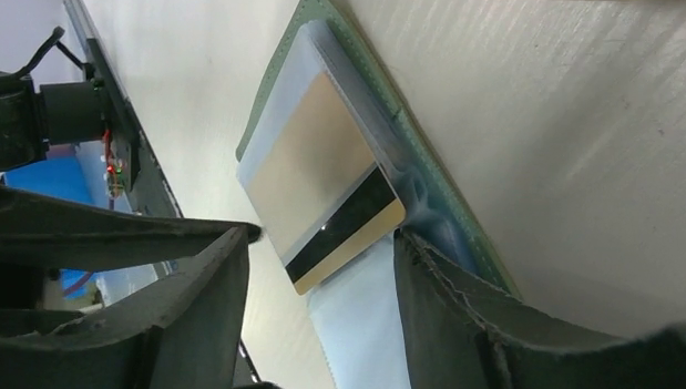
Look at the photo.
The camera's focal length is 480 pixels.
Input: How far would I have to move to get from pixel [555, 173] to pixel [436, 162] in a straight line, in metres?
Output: 0.035 metres
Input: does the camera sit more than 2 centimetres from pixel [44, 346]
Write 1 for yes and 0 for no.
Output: 1
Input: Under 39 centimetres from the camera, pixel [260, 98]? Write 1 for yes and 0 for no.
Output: 1
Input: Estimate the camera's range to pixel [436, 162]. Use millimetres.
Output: 138 millimetres
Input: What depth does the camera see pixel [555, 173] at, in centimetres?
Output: 11.1 centimetres
